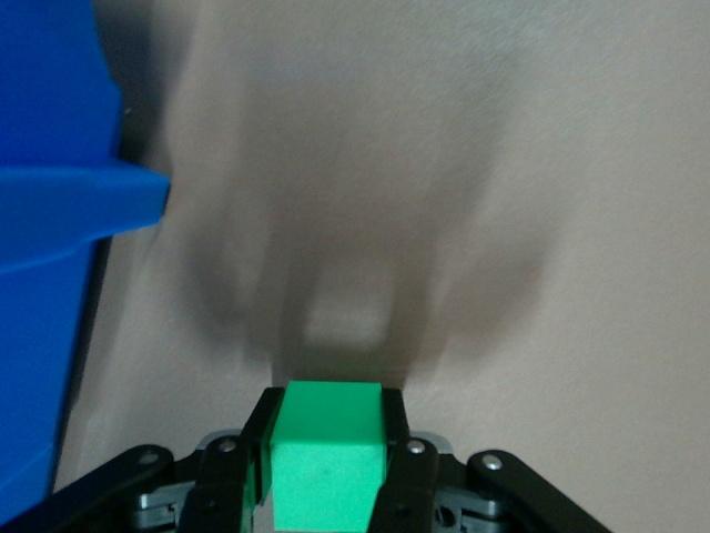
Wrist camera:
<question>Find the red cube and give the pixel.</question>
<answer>Not in this picture</answer>
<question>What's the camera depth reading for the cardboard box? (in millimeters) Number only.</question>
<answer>Cardboard box not visible</answer>
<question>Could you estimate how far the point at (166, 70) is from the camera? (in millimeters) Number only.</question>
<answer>145</answer>
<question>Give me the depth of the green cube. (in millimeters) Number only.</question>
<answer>123</answer>
